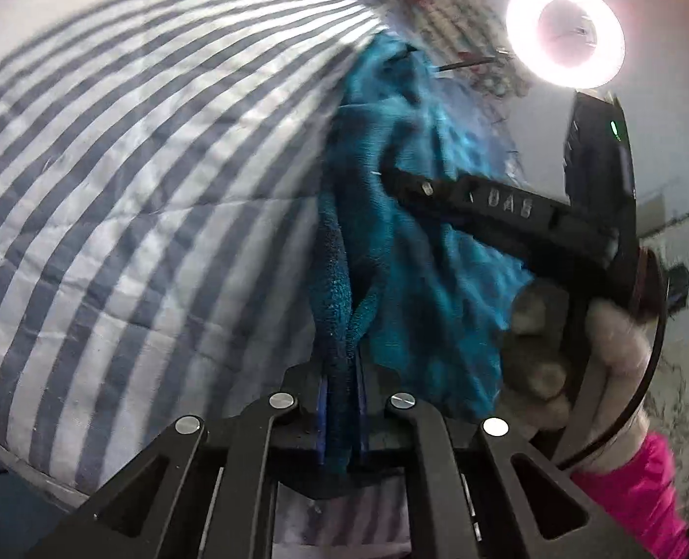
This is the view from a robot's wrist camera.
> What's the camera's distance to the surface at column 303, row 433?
2.9 inches.
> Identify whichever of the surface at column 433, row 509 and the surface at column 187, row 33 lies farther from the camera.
The surface at column 187, row 33.
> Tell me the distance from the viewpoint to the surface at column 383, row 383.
3.7 inches.
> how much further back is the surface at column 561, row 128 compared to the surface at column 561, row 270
48.5 inches.
